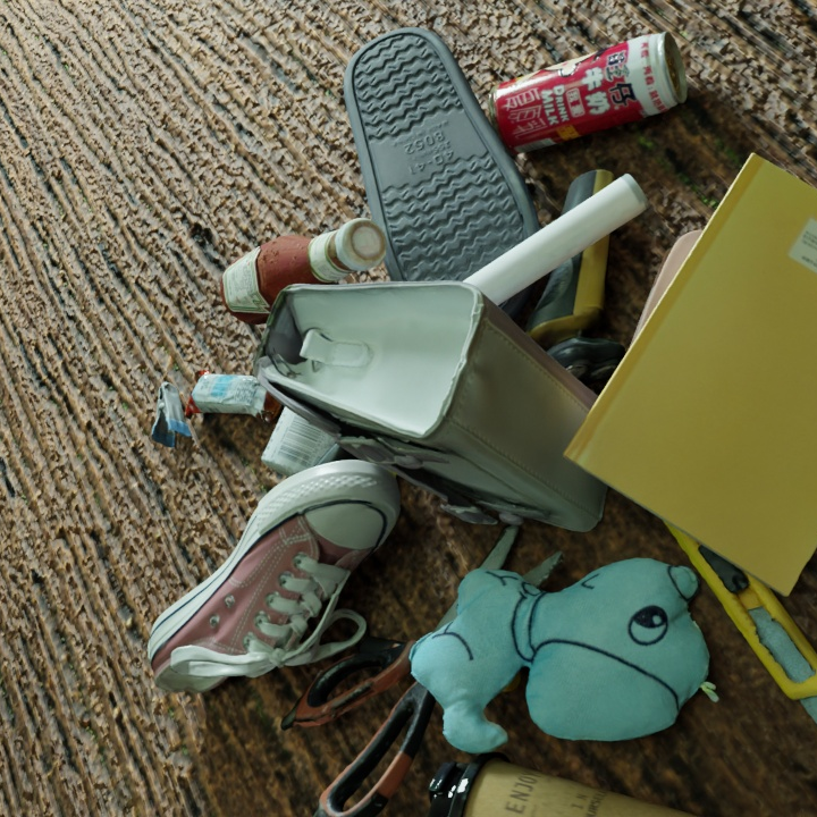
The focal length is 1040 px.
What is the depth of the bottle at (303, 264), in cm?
77.4
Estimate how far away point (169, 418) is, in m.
0.863
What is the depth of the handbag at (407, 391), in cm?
61.8
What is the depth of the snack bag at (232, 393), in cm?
84.1
